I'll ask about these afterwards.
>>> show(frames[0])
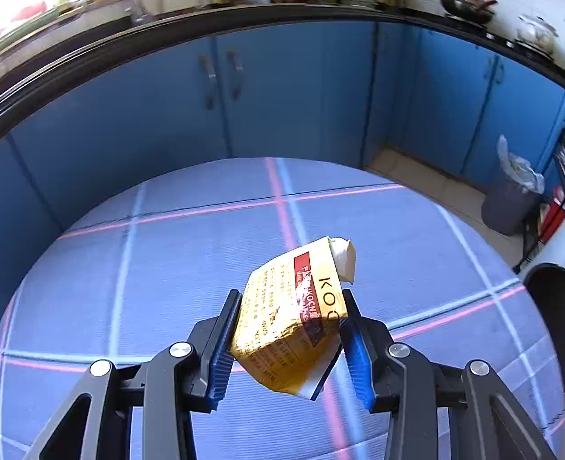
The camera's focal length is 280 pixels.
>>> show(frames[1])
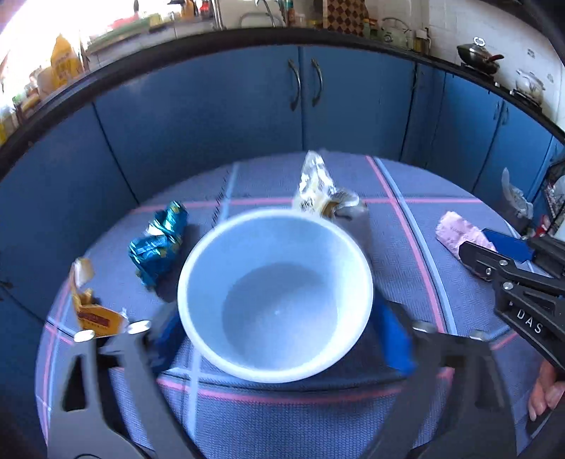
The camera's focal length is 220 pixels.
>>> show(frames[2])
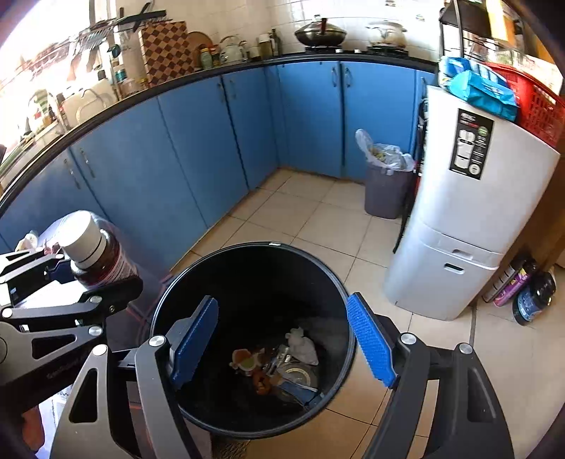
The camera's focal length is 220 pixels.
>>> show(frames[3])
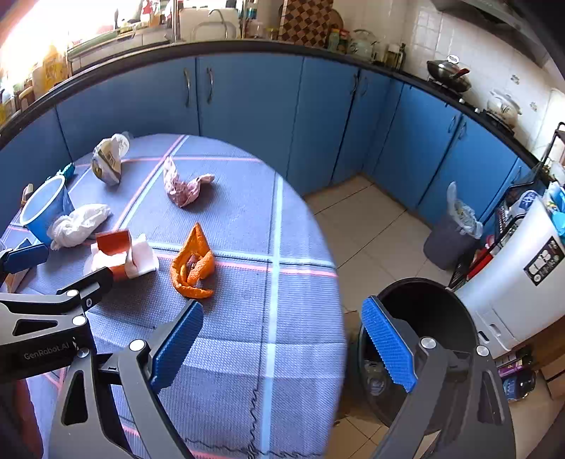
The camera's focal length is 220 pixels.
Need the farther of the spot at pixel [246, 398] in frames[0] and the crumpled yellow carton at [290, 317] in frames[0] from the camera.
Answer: spot at pixel [246, 398] in frames[0]
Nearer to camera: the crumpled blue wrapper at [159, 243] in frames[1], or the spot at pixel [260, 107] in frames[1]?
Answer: crumpled blue wrapper at [159, 243] in frames[1]
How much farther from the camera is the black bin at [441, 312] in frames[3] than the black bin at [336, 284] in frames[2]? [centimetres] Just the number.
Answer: 5.3
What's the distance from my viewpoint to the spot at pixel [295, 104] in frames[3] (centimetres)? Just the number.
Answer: 68.3
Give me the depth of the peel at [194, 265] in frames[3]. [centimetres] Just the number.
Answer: 15.5
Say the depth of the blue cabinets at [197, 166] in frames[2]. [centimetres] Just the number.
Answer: 88.5
